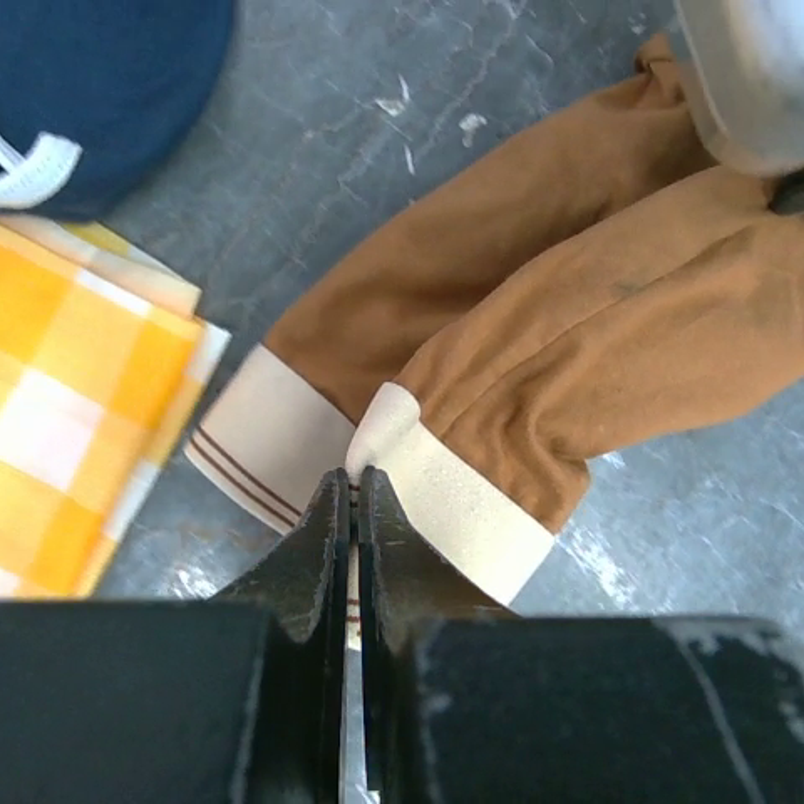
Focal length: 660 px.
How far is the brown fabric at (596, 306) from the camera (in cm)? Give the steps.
Real size ≈ 9.3 cm
Opposite edges: (492, 154), (681, 429)
Size in the image = sqrt((681 - 492)^2 + (429 - 154)^2) = 334 px
Depth = focal length * real size / size in the image = 660 * 9.3 / 334 = 18.4 cm
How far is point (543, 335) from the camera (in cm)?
16.5
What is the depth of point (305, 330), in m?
0.181
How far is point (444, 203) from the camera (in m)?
0.184
